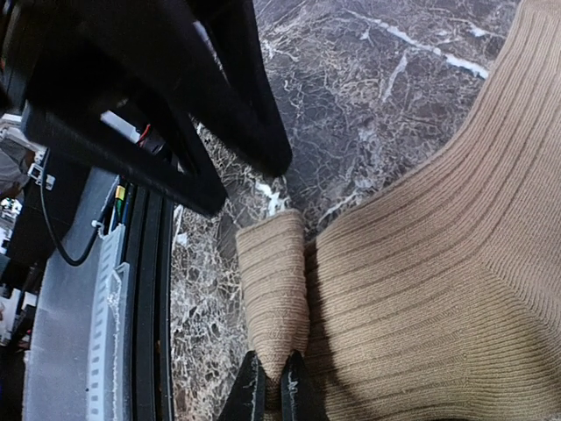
**Check whether the ribbed fabric seen at [433, 280] lies right of the TCP.**
yes

**In the wrist-mounted camera's frame, is an up or a down shift needed to point at the ribbed fabric seen at [433, 280]?**
up

**Please report the distance between the lens and the ribbed fabric seen at [433, 280].**
0.079 meters

